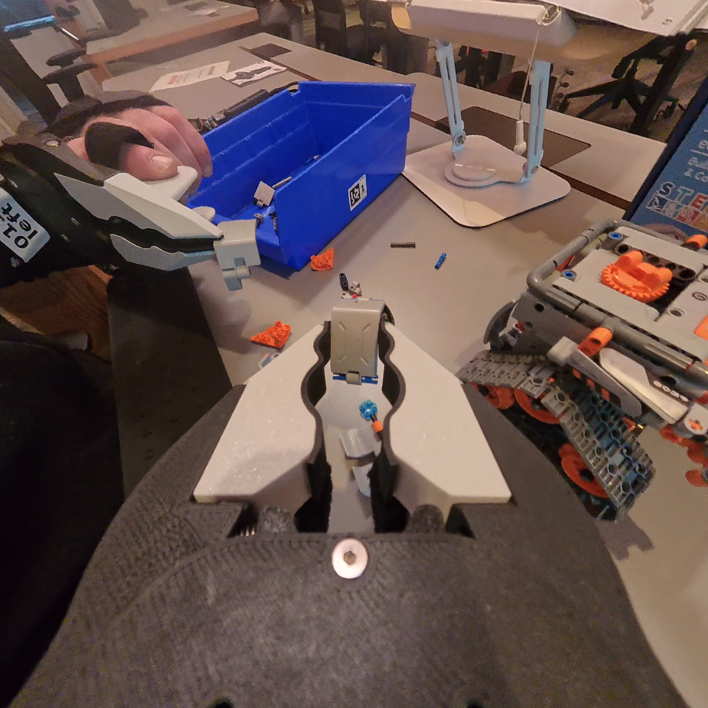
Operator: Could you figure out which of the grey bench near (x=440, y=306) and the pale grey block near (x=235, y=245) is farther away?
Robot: The grey bench
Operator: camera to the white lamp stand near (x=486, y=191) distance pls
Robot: About 16.3 in
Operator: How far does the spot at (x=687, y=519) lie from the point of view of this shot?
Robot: About 7.5 in
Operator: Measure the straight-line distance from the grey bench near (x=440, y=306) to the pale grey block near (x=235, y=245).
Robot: About 8.5 in
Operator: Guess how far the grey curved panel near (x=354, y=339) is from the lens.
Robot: About 5.7 in
